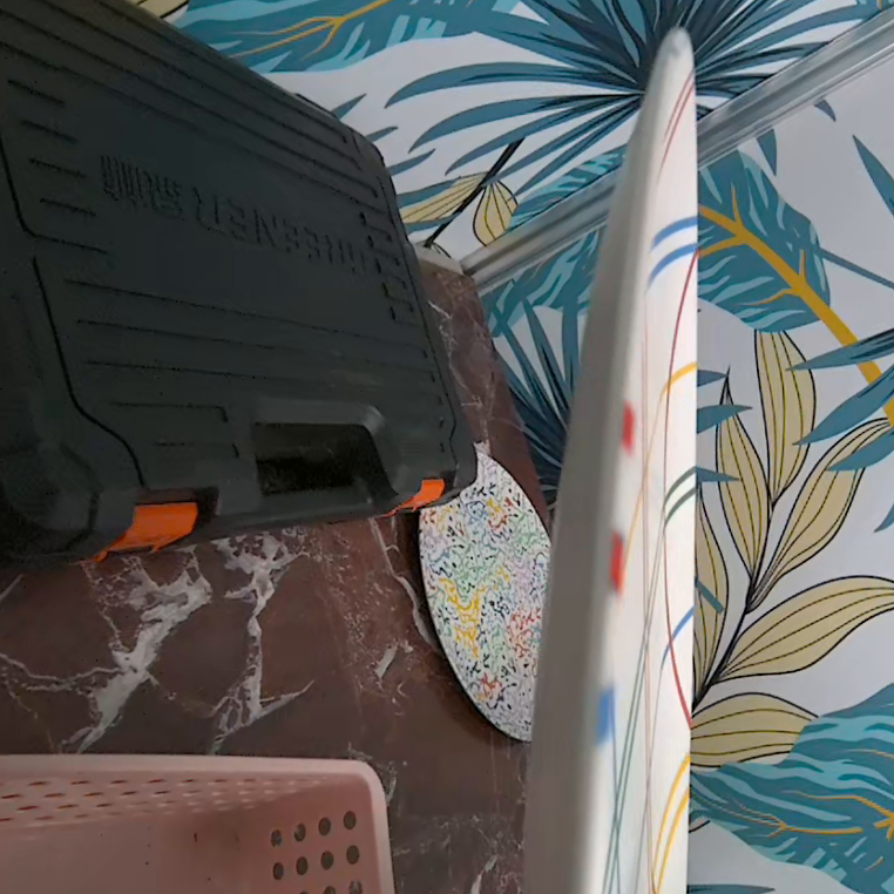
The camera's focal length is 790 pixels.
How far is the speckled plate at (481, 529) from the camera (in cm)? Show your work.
True span ≈ 24.7 cm
Opposite edges: (482, 448), (489, 719)
Apparent span = √((489 - 482)² + (719 - 448)²) = 271 px
Depth = focal length · true span / apparent span = 790 · 24.7 / 271 = 72.0 cm
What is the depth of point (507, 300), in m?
0.956
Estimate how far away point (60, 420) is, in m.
0.306
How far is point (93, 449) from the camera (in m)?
0.314
